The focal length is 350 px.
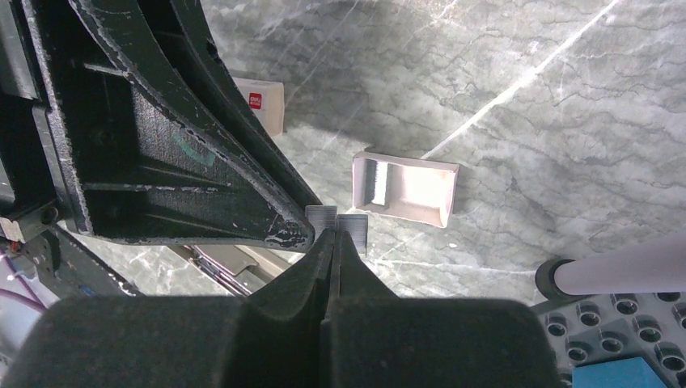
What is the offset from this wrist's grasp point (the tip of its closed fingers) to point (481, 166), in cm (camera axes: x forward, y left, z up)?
(2.3, -7.1, 3.2)

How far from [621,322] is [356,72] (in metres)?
0.175

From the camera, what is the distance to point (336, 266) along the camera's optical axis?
0.099 metres

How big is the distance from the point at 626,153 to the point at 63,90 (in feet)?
0.672

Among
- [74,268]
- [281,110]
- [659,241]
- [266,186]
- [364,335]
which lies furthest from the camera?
[74,268]

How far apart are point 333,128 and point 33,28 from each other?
0.132 m

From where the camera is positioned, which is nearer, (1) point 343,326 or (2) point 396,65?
(1) point 343,326

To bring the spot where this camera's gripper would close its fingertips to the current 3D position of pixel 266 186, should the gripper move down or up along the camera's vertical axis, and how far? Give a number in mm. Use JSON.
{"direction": "up", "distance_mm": 21}

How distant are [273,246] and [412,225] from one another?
9.0 centimetres

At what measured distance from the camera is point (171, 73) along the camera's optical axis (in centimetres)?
11.1

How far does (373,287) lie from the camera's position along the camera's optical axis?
0.278ft

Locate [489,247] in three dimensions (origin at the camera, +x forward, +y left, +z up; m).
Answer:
(0.186, -0.074, -0.030)

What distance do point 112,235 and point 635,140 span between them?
0.210 metres

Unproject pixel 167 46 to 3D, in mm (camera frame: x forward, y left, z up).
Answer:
(119, 62, 50)

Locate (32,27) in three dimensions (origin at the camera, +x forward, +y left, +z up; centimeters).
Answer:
(9.2, 8.3, 4.4)

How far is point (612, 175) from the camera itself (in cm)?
15.0

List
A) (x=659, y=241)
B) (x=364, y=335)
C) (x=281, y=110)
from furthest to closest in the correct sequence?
1. (x=281, y=110)
2. (x=659, y=241)
3. (x=364, y=335)

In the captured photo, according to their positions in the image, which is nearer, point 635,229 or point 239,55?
point 635,229

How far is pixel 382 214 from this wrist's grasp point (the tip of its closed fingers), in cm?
4.9

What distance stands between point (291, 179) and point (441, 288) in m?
0.121

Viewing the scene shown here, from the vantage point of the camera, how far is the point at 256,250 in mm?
260

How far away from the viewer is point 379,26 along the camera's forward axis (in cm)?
16.9

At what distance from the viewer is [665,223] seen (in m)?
0.148

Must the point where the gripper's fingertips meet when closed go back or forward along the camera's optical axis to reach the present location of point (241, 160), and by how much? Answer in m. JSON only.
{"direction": "back", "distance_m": 0.025}

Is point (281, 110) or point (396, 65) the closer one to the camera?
point (396, 65)

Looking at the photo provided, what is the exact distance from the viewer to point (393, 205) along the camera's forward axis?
0.638ft

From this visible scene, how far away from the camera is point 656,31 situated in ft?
0.420
